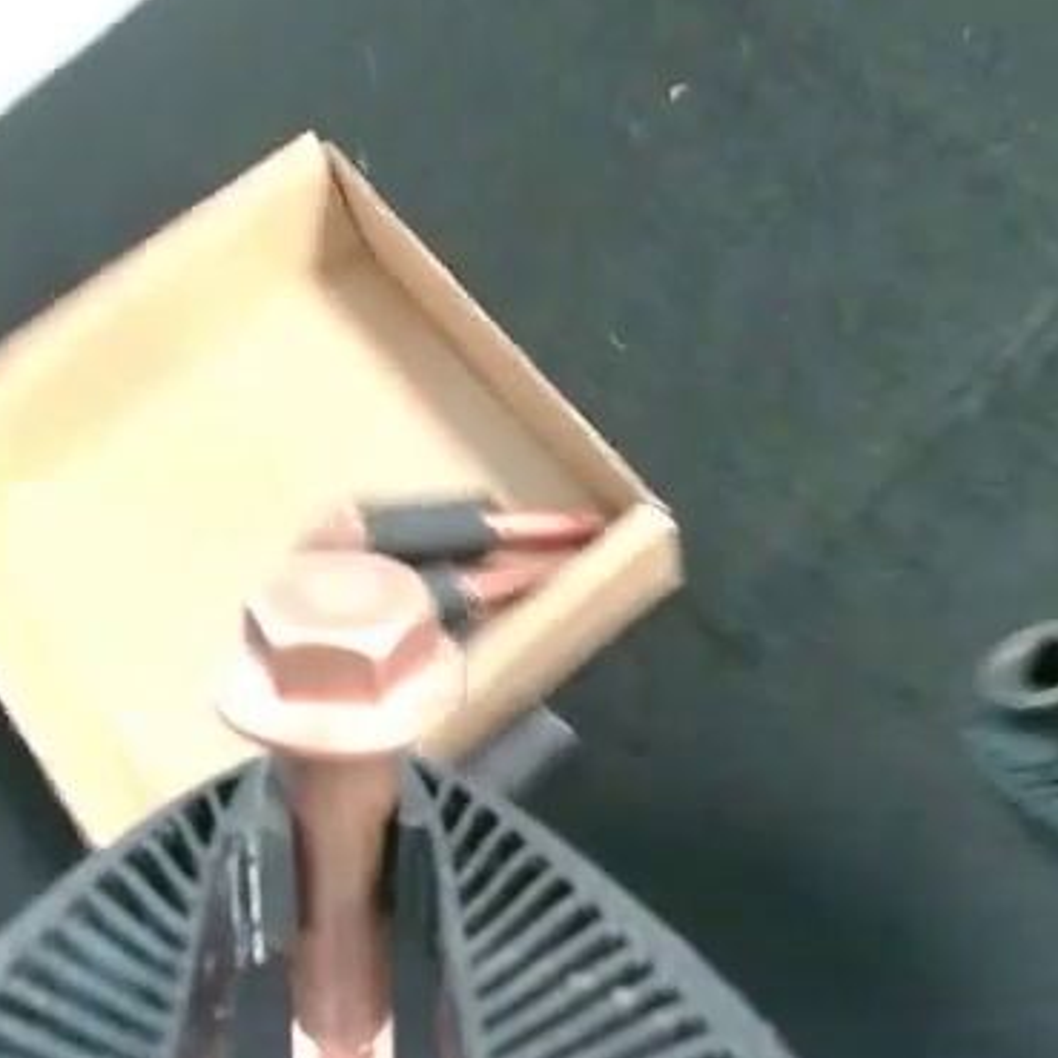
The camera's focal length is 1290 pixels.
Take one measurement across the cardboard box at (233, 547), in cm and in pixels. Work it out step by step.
Actual size: about 16.7 cm
Edge pixels: (6, 709), (516, 347)
Size in the image = sqrt((516 - 6)^2 + (709 - 347)^2) = 625 px
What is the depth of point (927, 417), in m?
0.34
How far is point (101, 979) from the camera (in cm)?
9.8
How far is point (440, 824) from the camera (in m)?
0.12
